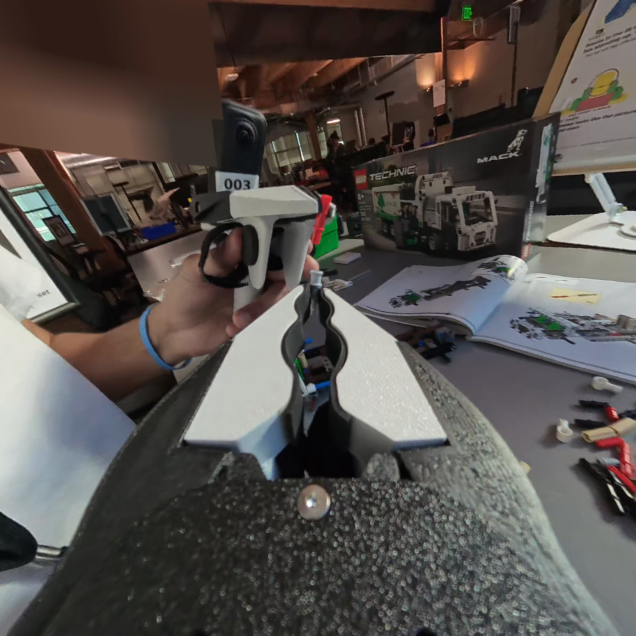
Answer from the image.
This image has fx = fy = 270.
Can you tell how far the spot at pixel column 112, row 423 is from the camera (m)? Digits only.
0.270

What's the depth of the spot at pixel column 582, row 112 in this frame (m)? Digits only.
0.373

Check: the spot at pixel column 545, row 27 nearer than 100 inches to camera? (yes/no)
No

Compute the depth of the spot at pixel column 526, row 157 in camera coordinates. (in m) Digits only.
0.349

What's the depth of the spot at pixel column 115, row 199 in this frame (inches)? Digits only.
88.4

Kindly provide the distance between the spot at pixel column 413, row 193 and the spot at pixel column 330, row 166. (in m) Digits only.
5.083

